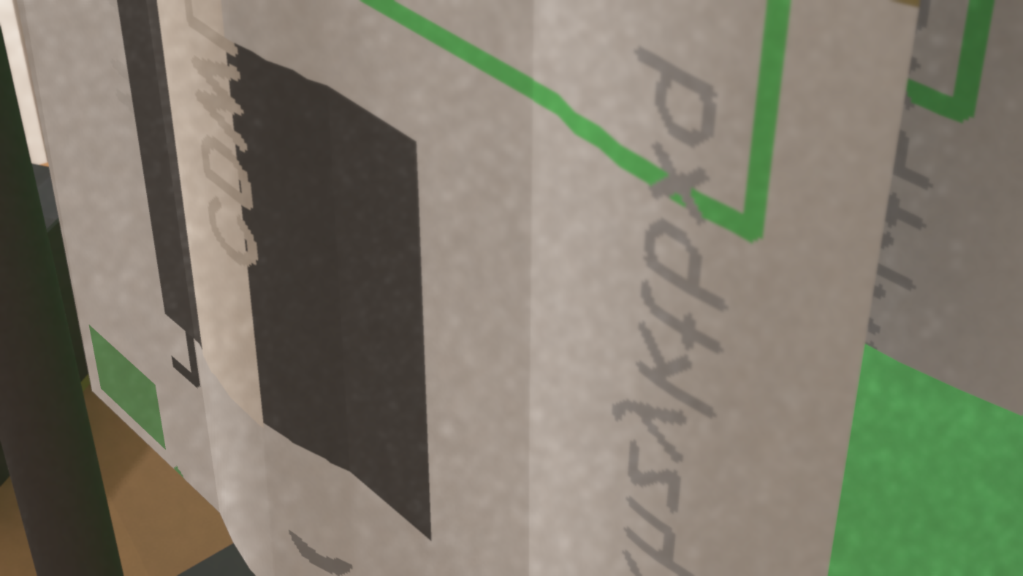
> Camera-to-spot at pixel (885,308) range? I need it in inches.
7.8 in.
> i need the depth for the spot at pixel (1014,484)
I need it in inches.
15.3 in.
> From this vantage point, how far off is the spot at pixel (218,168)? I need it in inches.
9.7 in.
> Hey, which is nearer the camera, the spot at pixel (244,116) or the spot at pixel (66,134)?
The spot at pixel (244,116).
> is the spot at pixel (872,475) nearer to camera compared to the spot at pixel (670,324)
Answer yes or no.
No.
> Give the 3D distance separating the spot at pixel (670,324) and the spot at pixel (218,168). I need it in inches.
3.8 in.
